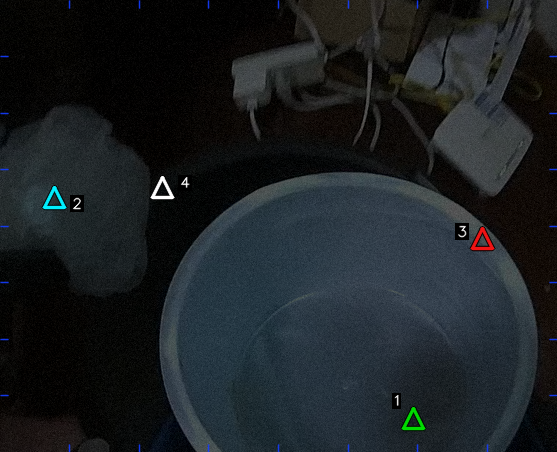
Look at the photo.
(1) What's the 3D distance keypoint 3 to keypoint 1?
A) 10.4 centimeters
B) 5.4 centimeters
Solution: B
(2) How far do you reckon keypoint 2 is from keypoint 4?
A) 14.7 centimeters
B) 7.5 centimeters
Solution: A
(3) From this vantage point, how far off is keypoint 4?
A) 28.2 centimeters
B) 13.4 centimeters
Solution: A
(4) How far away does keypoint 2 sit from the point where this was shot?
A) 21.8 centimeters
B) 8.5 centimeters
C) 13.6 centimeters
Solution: C
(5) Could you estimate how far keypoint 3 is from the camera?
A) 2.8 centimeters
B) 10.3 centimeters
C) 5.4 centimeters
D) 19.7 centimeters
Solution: B
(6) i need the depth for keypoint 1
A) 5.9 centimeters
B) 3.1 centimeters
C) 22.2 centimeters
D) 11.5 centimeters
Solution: D
